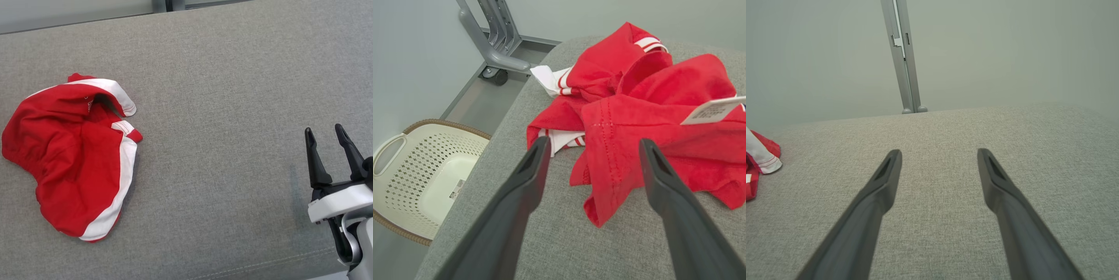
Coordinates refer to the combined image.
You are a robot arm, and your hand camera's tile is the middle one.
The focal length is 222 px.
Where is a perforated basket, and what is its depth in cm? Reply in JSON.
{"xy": [429, 182], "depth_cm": 58.7}
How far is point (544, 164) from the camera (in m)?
0.092
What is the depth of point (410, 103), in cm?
53.7
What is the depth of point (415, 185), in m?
0.564
